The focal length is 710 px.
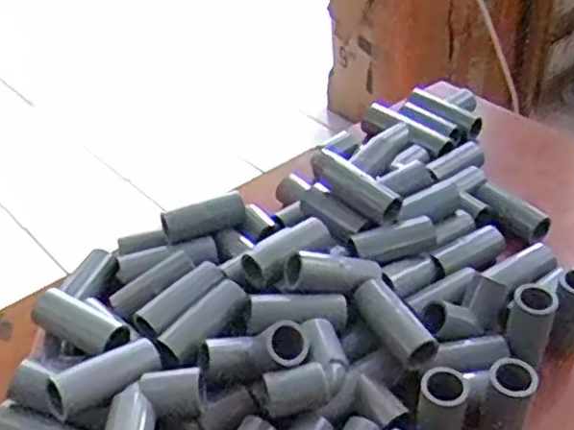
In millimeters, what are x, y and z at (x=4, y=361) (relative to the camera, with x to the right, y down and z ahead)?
(-212, 110, 546)

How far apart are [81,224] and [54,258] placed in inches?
4.72

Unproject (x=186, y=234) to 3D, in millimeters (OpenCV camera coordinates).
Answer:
(-85, 17, 604)

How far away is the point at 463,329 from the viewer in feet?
1.753

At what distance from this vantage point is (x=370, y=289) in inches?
20.56

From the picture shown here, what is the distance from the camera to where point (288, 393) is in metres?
0.456

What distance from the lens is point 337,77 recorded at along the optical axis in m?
2.110

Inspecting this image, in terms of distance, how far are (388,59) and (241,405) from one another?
153.4 centimetres

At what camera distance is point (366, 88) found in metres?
2.063

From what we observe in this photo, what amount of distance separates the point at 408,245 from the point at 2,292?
4.507 feet

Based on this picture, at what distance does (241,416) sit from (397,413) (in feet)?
0.344

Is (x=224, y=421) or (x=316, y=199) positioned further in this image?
(x=316, y=199)

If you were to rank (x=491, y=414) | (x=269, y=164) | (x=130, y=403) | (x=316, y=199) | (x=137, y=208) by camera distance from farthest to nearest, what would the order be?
(x=269, y=164) → (x=137, y=208) → (x=316, y=199) → (x=491, y=414) → (x=130, y=403)

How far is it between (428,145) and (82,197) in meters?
1.316

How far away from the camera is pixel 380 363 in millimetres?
503

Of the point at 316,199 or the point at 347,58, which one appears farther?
the point at 347,58

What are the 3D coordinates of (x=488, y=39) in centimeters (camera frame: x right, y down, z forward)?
(47.4, -41.2, 165.2)

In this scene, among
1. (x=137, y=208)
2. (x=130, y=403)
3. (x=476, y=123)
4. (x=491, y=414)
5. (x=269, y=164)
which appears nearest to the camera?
(x=130, y=403)

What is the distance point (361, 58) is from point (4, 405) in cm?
162.0

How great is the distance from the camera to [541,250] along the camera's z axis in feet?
1.928

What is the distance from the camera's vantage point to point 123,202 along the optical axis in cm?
182.2

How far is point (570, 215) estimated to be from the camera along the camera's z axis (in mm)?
717

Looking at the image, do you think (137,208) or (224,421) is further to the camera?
(137,208)
